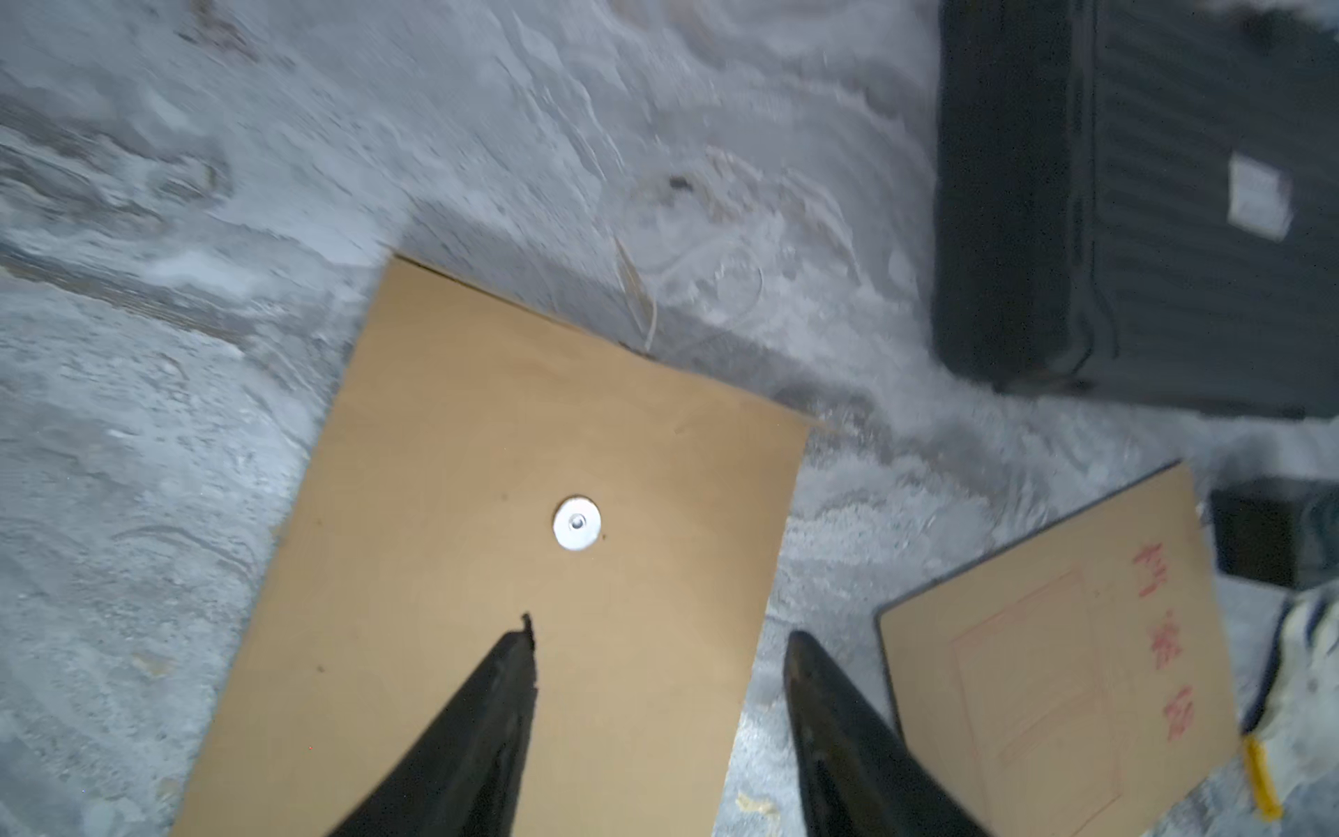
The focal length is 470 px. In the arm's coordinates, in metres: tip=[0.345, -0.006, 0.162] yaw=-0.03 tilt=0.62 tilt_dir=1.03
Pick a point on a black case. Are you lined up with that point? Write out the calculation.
Black case: pixel (1123, 289)
Where the gripper would land, going straight down: (565, 524)
Error right in the image: about 0.302 m
Error up in the image: about 0.114 m
Image right, in the arm's axes = (cos(yaw), sin(yaw)) = (cos(-0.03), sin(-0.03)) = (1.000, -0.030)
Image up, in the arm's axes = (-sin(yaw), cos(yaw)) = (0.030, 1.000)
Move = error right * image right + error up * image up = 0.302 * (1.000, -0.030) + 0.114 * (0.030, 1.000) = (0.305, 0.105) m
New position = tip + move = (0.345, -0.006) + (0.305, 0.105) = (0.650, 0.099) m
Distance to move = sqrt(0.305^2 + 0.105^2) = 0.323 m
Lined up (within 0.02 m)? 0.323 >= 0.02, so no
